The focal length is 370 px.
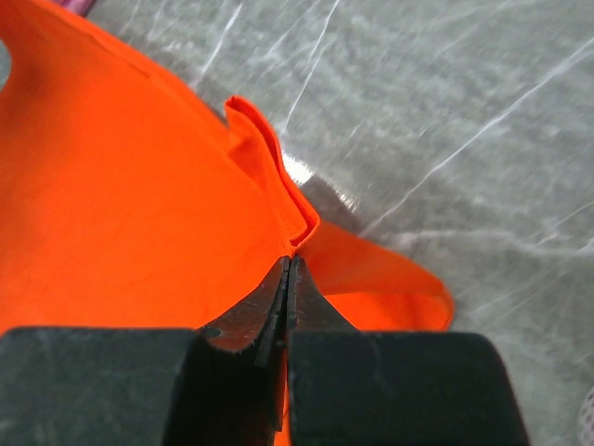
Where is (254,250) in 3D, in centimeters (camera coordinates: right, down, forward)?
(-4.6, 2.7, 33.9)

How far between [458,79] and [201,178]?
25.2 centimetres

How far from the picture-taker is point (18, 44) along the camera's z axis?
41.8cm

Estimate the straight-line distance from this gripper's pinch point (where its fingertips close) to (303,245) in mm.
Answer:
10

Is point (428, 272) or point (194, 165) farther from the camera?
point (194, 165)

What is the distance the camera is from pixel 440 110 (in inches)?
12.27

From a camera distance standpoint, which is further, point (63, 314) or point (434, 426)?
point (63, 314)

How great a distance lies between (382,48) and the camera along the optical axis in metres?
0.330

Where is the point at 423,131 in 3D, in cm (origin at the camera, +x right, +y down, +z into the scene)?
(10.3, -7.7, 31.3)

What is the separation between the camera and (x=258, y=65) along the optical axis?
0.361m

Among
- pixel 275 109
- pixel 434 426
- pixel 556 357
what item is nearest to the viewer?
pixel 434 426

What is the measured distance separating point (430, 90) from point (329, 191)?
12.4 centimetres

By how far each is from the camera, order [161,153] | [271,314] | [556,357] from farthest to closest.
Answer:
1. [161,153]
2. [556,357]
3. [271,314]

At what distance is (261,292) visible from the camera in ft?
0.344

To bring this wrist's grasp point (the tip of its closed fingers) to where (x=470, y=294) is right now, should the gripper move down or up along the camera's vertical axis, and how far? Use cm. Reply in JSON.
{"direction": "down", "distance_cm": 4.0}

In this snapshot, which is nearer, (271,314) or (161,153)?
(271,314)

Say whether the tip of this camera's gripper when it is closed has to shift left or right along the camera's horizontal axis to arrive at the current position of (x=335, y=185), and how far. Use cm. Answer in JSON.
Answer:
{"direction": "right", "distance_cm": 3.3}

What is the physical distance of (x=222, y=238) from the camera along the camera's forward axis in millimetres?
349

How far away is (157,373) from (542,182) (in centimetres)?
32.7

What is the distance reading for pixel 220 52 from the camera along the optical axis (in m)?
0.375

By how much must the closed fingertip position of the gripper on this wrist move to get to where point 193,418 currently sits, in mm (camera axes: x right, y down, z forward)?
(-5, 1, -114)

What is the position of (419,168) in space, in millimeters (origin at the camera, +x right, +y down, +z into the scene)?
(98, -45, 311)

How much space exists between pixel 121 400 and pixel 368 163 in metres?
0.308

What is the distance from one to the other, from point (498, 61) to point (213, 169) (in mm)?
273

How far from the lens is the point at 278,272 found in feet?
0.410

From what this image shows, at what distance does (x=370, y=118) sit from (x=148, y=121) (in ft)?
0.758

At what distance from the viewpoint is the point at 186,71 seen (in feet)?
1.257
